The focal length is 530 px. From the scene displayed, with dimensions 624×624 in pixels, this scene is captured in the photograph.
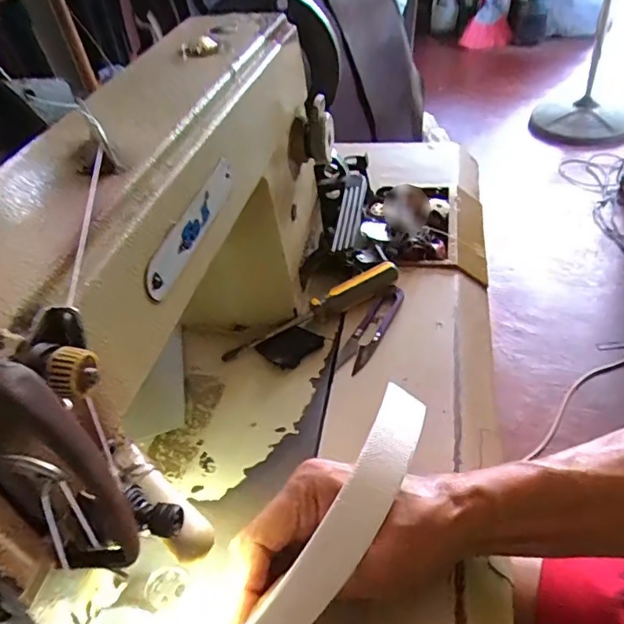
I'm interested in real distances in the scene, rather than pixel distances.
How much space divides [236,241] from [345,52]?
3.331 feet

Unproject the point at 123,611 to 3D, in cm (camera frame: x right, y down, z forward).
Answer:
(-10.7, 17.0, 30.0)

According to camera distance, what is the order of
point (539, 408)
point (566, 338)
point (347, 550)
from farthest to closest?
1. point (566, 338)
2. point (539, 408)
3. point (347, 550)

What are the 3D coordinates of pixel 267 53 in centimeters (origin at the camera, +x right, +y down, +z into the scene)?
(-3.2, -18.1, 37.3)

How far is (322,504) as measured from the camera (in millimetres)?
259

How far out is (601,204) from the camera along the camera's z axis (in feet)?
6.221

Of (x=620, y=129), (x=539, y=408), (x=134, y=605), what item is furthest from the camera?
(x=620, y=129)

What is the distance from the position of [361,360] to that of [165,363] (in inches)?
6.49

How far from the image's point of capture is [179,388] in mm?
426

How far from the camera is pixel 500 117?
8.648 ft

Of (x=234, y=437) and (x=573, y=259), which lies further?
(x=573, y=259)

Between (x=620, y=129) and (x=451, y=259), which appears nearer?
(x=451, y=259)

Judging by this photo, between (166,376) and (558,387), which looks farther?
(558,387)

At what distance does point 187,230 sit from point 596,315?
1578mm

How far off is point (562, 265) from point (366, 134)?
79.0 cm

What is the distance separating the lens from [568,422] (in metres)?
1.281

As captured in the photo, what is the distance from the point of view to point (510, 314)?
1.548m

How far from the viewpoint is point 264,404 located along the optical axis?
403 mm

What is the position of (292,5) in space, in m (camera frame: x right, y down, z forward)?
(-0.018, -0.274, 0.474)

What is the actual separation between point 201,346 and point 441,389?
0.202m

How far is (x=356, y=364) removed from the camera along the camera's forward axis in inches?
16.61

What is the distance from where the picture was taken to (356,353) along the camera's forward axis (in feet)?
1.401

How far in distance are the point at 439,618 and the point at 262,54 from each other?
0.364 m
